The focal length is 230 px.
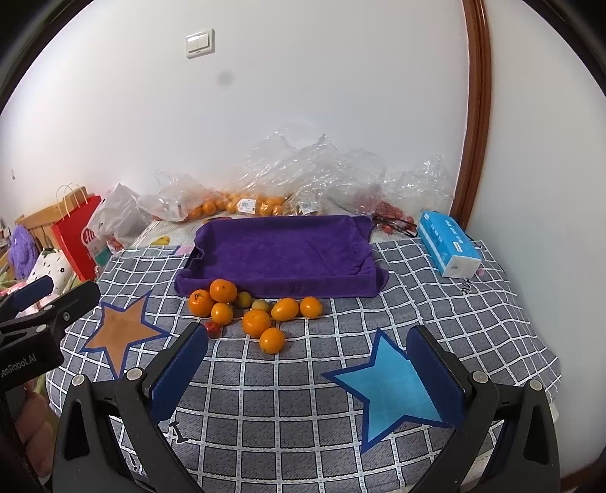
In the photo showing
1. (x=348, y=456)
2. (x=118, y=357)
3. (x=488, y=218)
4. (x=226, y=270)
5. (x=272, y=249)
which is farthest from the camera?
(x=488, y=218)

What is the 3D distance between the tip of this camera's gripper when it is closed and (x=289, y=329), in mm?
207

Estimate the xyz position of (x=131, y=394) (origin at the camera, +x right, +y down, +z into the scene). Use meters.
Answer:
(-0.058, 0.045, 0.050)

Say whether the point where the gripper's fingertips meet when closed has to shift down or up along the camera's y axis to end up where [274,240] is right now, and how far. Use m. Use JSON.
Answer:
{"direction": "up", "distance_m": 0.076}

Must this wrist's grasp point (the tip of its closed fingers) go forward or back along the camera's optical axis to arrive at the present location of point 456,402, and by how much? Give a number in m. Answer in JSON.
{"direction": "back", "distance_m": 0.072}

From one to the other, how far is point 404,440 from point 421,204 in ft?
1.84

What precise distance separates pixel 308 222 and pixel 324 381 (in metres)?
0.35

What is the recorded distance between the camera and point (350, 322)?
1.074 feet

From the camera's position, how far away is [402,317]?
323 mm

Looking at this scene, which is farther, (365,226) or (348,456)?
(365,226)

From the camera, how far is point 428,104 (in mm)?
486

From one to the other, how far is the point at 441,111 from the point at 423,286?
52.4 centimetres

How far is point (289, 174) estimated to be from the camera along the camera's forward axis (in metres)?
0.58

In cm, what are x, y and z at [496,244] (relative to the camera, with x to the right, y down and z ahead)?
(52.4, -3.9, 49.1)

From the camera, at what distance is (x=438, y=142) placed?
55.2 cm

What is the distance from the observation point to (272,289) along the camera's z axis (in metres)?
0.36

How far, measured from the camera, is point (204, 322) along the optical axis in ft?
1.07

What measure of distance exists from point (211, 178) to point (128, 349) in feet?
1.78

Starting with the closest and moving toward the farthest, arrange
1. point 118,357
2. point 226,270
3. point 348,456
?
point 348,456
point 118,357
point 226,270

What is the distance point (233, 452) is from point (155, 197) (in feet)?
1.71

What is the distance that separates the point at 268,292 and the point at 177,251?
265 mm

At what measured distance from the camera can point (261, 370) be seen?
0.868 feet

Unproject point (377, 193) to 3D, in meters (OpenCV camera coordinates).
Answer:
(0.162, -0.149, 0.505)

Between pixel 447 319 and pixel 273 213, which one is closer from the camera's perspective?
pixel 447 319

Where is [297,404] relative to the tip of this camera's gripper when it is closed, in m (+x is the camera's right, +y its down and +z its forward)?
(-0.013, 0.132, 0.102)

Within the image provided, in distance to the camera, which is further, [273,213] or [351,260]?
[273,213]

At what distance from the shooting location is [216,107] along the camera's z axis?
0.51m
